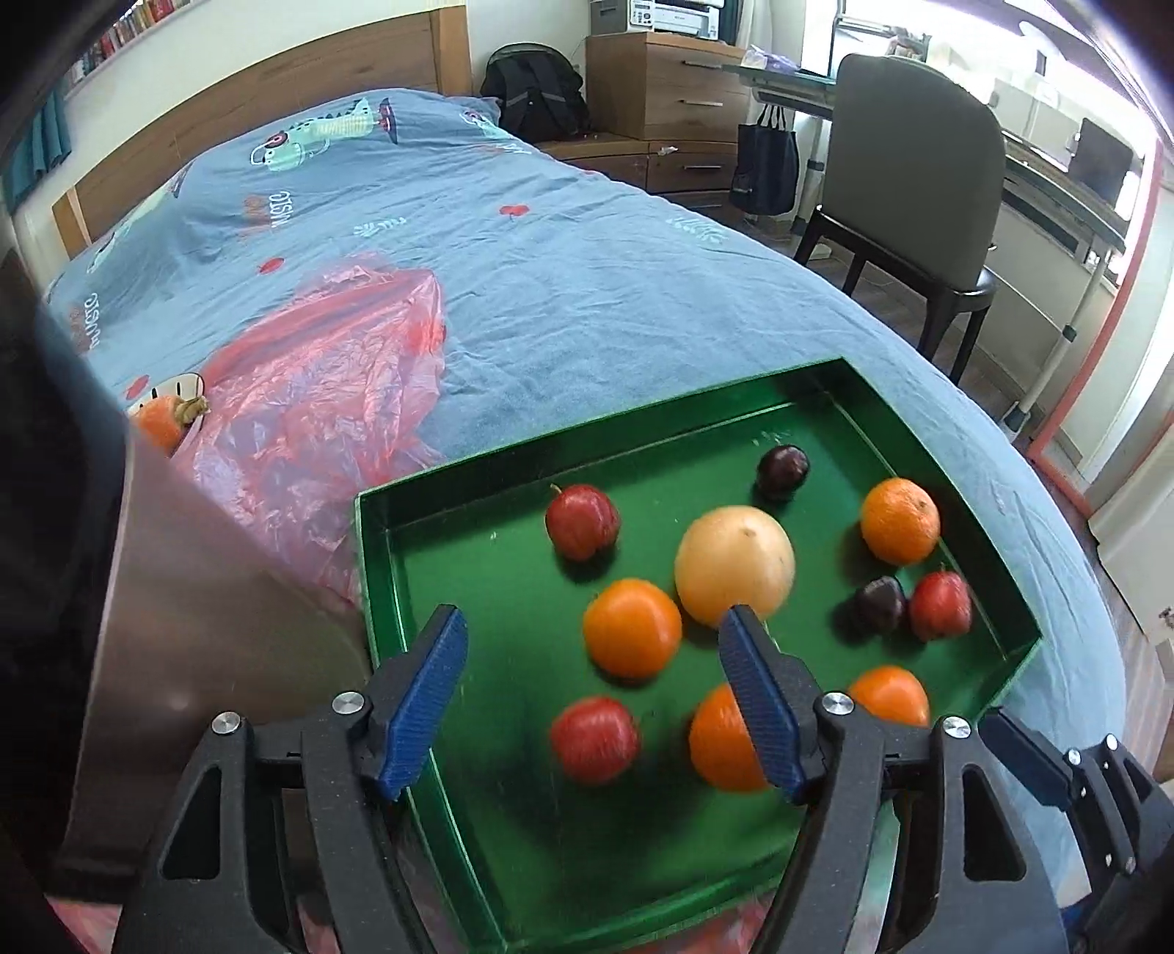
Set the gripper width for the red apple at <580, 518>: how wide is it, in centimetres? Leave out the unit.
3.1
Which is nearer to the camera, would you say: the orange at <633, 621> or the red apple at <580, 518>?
orange
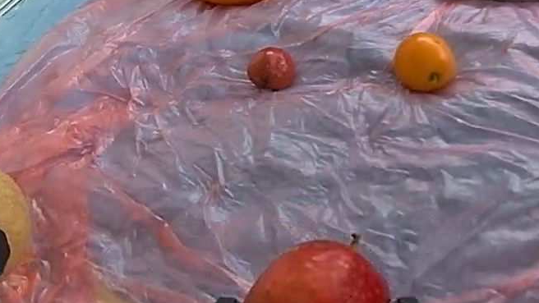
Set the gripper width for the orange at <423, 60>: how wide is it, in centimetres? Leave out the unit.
4.1
